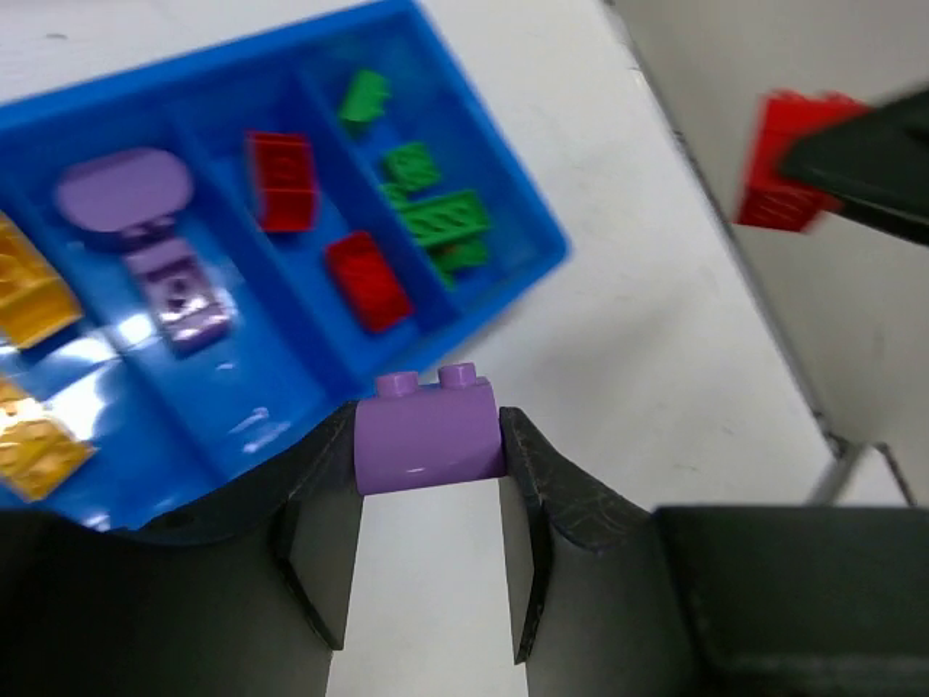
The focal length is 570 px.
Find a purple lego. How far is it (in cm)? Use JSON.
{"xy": [430, 431], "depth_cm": 12.7}
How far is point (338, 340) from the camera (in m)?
0.37
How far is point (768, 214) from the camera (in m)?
0.22
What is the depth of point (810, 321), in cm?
69.8
